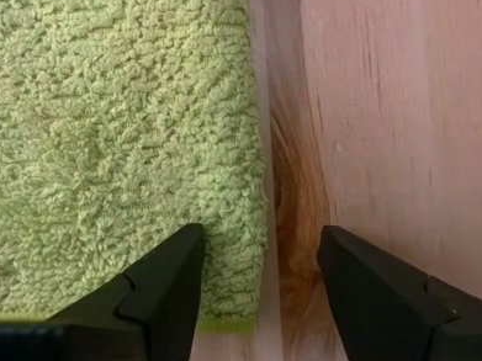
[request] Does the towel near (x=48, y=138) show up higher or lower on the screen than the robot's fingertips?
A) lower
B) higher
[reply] B
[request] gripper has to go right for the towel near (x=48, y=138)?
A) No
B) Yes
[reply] A
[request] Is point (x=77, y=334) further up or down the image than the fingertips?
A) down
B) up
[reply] A
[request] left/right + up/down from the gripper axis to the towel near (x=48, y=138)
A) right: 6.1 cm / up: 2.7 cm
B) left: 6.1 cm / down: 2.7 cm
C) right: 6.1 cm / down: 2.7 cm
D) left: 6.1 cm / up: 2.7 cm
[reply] D
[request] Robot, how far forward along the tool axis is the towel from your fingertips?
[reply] 0.9 cm.
